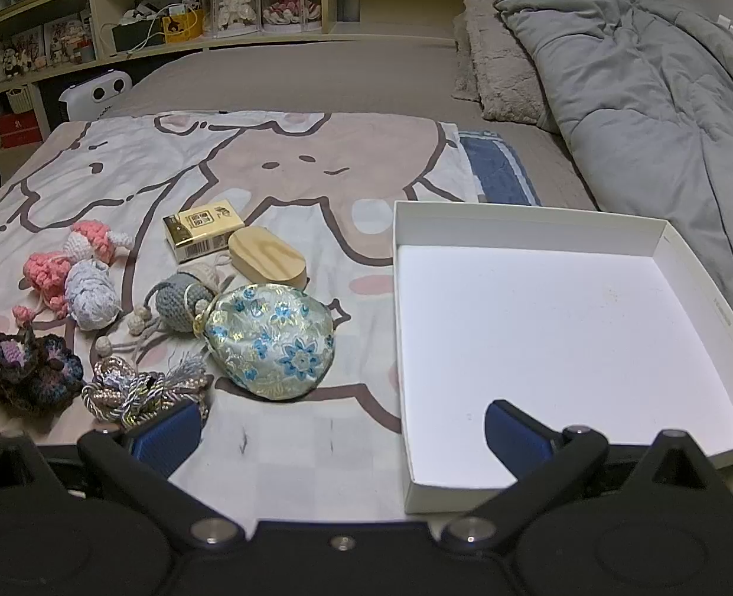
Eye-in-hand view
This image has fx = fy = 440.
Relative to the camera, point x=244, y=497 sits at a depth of 10 in.
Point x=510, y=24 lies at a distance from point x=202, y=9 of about 35 in.
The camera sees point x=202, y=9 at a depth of 41 in.
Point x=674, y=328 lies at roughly 14 in from the camera.
